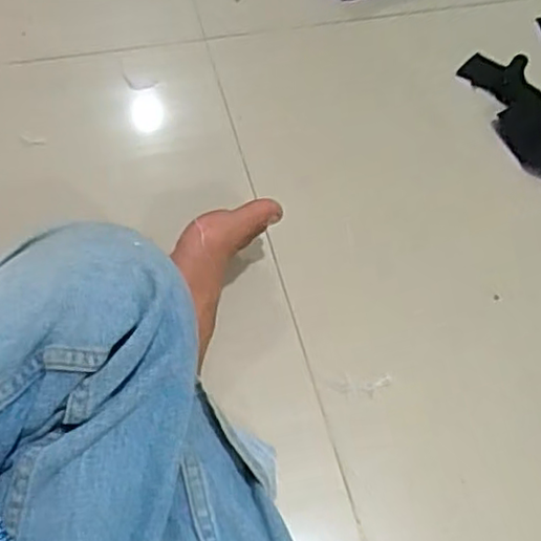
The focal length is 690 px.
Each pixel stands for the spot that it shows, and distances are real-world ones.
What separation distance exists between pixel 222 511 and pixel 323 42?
20.29 inches

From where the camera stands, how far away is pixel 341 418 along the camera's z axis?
55.0cm

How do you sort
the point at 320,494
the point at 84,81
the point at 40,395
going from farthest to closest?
the point at 84,81 → the point at 320,494 → the point at 40,395

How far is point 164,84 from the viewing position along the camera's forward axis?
71.2 cm

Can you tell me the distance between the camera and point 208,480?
43.9 centimetres

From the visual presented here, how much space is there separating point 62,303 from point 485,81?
21.39 inches

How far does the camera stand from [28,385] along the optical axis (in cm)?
37.2

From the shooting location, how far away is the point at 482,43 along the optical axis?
2.505 ft

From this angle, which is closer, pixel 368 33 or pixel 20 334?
pixel 20 334

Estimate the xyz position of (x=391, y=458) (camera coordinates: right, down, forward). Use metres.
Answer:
(0.091, 0.143, 0.540)

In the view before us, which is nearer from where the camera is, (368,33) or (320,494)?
(320,494)

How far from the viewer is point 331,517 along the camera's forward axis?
519mm

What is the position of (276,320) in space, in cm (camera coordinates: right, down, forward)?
(0.4, 4.2, 58.5)

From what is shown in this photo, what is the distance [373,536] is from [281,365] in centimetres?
14.3

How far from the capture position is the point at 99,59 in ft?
2.399

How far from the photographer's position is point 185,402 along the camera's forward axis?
1.345ft

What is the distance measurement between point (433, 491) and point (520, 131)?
1.220 ft

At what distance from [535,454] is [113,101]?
1.647ft

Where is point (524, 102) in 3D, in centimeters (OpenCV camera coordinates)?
(25.4, -17.0, 72.1)

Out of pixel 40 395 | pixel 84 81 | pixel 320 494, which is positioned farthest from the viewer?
pixel 84 81

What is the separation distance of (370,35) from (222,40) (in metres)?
0.162

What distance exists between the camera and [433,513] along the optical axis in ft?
1.712

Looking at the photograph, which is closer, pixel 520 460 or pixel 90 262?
pixel 90 262
